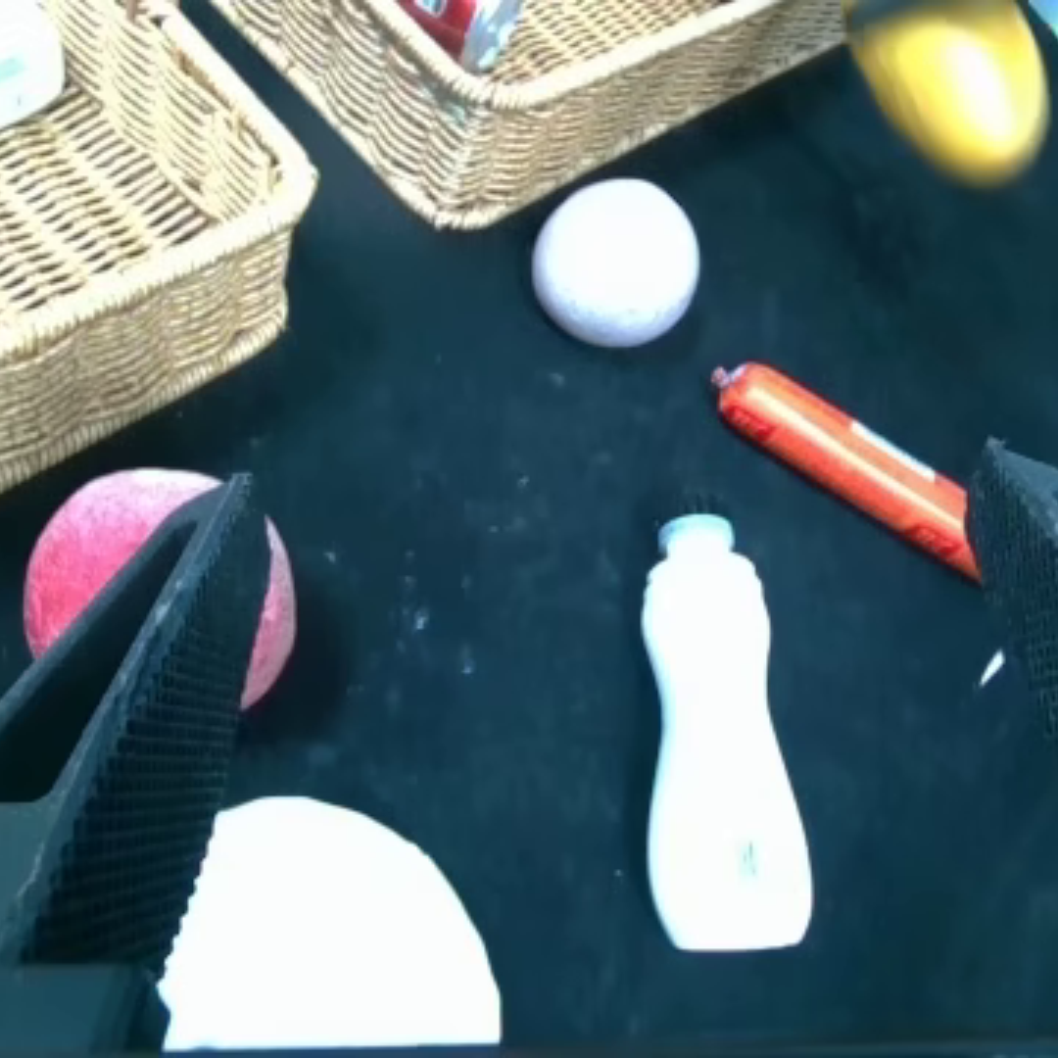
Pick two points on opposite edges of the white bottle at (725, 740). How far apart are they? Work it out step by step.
Actual size ≈ 13.8 cm
Edge pixels: (718, 517), (732, 949)
Size in the image = sqrt((732 - 718)^2 + (949 - 517)^2) = 432 px
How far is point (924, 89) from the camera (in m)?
0.363
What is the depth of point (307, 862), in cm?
23.0
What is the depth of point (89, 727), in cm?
8.3
